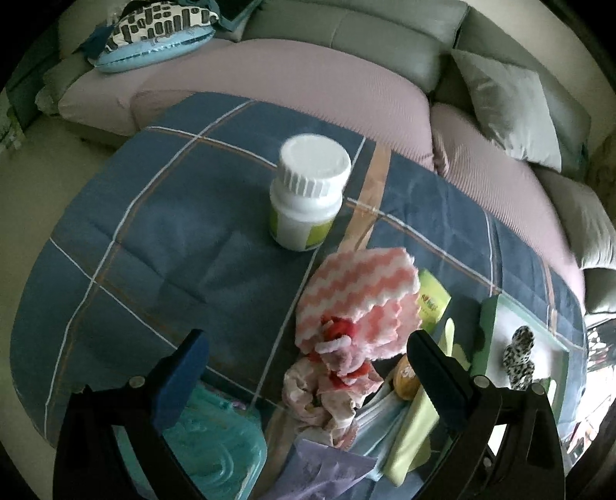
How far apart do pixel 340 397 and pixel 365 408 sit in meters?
0.03

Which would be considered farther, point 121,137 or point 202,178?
point 121,137

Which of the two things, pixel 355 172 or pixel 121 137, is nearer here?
pixel 355 172

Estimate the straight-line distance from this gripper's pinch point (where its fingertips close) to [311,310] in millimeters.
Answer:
47

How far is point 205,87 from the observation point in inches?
14.02

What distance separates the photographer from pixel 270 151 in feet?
0.87

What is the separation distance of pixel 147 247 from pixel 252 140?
7.23 inches

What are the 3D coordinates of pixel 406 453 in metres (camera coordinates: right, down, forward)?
(0.087, 0.165, 0.143)

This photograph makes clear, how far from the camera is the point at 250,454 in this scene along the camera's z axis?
0.09 m

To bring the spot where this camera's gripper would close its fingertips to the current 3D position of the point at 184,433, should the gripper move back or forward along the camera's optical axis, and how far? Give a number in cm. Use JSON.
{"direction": "back", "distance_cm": 4.8}

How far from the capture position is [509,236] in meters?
0.30

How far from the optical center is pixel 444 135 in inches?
17.83

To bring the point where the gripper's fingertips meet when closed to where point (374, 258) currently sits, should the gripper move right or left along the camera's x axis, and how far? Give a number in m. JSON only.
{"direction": "right", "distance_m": 0.048}

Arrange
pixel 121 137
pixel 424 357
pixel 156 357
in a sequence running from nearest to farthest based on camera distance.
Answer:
pixel 424 357 → pixel 156 357 → pixel 121 137

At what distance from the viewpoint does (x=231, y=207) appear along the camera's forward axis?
0.23 metres

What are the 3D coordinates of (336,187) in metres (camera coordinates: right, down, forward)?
(0.020, -0.052, 0.152)

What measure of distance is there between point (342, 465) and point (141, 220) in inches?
11.10

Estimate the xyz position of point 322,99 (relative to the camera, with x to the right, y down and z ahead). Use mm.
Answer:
(29, -309, 365)

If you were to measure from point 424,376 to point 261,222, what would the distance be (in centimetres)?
19.2

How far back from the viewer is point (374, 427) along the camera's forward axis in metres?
0.16

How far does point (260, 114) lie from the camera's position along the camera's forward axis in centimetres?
30.4

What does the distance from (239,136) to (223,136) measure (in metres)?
0.02

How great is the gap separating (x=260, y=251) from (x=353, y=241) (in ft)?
0.30

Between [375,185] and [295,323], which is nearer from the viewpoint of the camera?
[295,323]

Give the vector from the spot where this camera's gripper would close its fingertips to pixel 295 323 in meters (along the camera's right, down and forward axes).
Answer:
(-0.009, 0.015, 0.065)

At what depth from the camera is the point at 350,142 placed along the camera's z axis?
305 mm

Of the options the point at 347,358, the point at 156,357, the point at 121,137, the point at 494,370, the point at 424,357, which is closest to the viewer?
the point at 424,357
